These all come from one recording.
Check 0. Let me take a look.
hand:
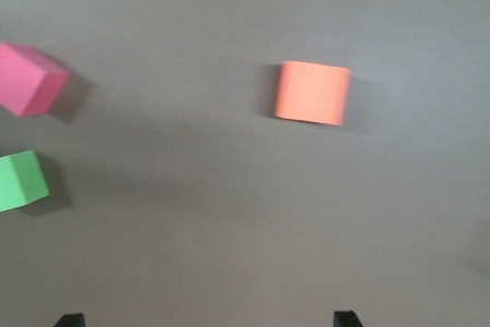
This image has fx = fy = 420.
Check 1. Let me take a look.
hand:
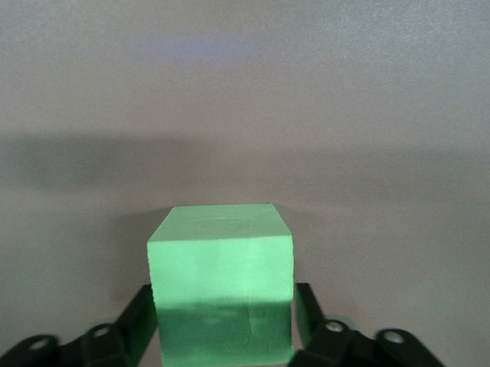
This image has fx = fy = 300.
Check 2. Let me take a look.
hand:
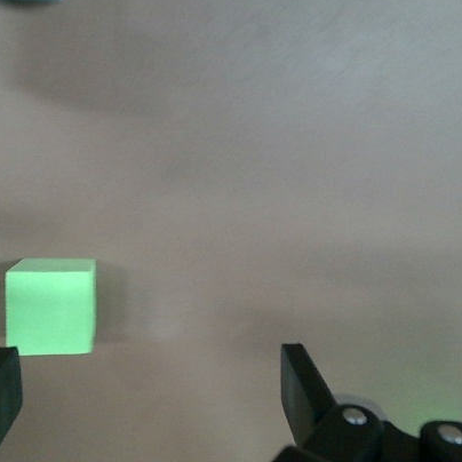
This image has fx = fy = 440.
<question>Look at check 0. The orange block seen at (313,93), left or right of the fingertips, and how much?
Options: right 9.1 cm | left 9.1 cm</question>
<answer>right 9.1 cm</answer>
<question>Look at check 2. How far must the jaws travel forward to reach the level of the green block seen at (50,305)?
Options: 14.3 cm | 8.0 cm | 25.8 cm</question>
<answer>14.3 cm</answer>
